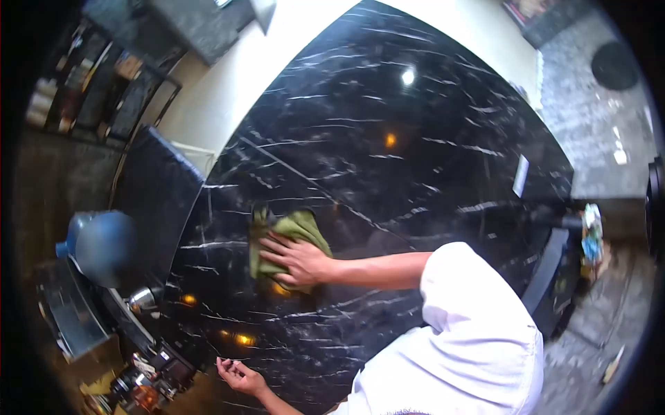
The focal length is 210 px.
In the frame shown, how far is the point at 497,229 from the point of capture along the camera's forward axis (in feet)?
1.73

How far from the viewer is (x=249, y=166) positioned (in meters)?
0.54

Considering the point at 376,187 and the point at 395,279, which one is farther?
the point at 376,187

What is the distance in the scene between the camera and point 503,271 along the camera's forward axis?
528 millimetres

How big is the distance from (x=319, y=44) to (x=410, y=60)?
0.969 ft

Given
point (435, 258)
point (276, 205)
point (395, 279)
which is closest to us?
point (435, 258)

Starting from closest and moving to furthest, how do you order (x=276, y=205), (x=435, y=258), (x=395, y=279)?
1. (x=435, y=258)
2. (x=395, y=279)
3. (x=276, y=205)

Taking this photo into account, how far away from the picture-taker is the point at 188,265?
0.55m

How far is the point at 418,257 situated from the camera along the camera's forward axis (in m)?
0.46

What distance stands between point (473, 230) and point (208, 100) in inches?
77.64

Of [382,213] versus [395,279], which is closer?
[395,279]

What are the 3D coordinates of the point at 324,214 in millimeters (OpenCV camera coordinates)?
(-35, 9, 538)

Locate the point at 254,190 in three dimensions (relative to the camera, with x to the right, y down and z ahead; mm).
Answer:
(-224, -55, 542)

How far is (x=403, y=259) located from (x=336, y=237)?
0.17 meters

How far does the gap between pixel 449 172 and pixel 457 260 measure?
33.2 centimetres

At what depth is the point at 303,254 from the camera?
510 mm

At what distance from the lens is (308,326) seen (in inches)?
21.39

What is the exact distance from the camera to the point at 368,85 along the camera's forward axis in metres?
0.53

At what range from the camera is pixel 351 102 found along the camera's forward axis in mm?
533

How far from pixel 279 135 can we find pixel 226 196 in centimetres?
22.7

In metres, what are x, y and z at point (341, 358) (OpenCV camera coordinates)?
(0.010, 0.458, 0.549)

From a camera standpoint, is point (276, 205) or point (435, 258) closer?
point (435, 258)

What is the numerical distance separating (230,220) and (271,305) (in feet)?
0.87
